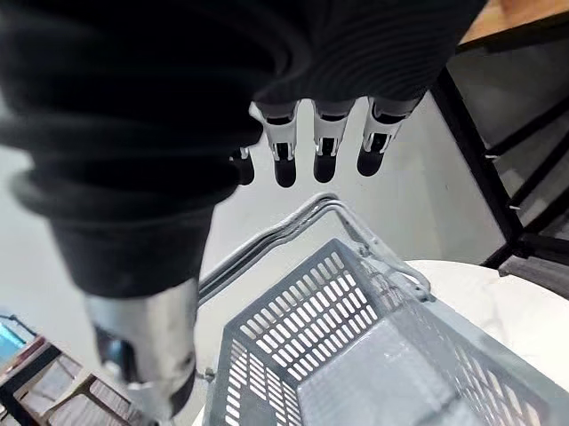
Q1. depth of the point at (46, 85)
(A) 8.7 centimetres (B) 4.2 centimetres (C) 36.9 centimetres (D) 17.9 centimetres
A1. B

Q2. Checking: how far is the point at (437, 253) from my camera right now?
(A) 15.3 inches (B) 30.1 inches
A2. B

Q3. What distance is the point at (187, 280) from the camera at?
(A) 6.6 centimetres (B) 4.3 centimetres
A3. A

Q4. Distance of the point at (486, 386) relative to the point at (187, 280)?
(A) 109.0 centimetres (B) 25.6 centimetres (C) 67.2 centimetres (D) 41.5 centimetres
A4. B

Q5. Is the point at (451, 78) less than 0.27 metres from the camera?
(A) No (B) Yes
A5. A

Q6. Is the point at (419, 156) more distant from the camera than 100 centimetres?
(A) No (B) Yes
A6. A

